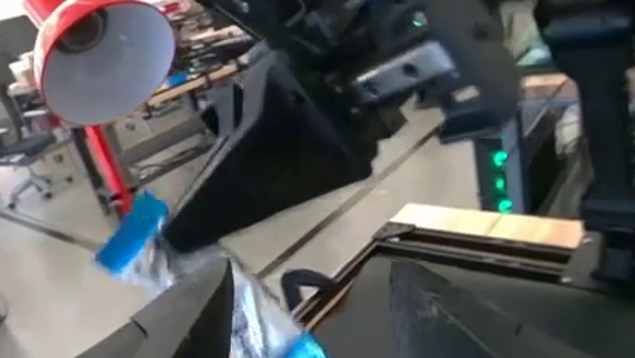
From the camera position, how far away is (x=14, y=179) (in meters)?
4.683

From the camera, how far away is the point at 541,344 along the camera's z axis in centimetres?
7.0

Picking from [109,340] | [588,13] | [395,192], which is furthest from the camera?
[395,192]

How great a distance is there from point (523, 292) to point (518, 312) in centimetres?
4.3

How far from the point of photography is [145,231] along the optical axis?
0.554 ft

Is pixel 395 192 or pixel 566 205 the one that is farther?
pixel 395 192

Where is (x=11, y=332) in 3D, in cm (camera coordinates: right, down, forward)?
(-174.9, 87.8, 264.8)

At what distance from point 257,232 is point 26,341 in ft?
4.848

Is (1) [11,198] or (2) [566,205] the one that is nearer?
(2) [566,205]

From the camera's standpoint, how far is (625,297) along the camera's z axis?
2.187ft

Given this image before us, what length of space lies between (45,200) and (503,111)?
5518 millimetres

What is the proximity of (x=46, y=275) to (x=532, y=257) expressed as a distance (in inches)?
130.93

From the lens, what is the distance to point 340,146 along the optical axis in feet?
0.589

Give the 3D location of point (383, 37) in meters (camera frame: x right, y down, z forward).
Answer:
(0.021, -0.046, 0.168)

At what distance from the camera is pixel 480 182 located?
8.248 ft

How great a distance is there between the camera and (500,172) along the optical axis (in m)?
2.412

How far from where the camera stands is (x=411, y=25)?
15.6 centimetres

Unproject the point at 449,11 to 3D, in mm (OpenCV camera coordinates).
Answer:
(36, -46, 144)

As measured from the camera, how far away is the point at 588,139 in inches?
22.57

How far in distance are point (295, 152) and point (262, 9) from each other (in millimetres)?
70

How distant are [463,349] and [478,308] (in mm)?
10

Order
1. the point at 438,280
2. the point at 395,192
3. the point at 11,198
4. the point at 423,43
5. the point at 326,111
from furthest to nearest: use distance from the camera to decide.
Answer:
the point at 11,198
the point at 395,192
the point at 326,111
the point at 423,43
the point at 438,280

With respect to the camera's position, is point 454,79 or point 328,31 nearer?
point 454,79
